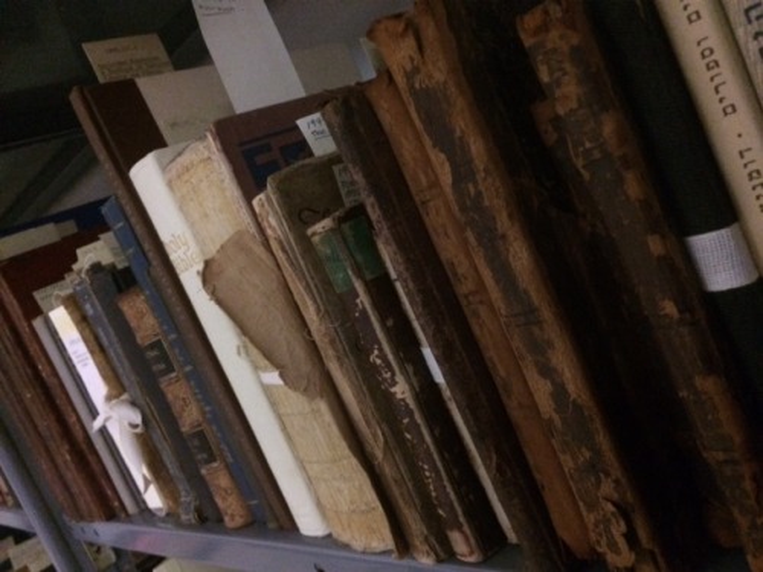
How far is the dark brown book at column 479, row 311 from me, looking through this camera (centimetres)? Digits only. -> 49.0
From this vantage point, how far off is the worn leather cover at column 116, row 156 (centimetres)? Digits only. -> 65.1
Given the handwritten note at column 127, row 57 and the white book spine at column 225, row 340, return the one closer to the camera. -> white book spine
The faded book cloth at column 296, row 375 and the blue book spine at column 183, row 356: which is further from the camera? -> blue book spine
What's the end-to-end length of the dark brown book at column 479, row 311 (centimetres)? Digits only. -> 27.4
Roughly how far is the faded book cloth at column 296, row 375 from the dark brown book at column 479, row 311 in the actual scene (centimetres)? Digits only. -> 14.4
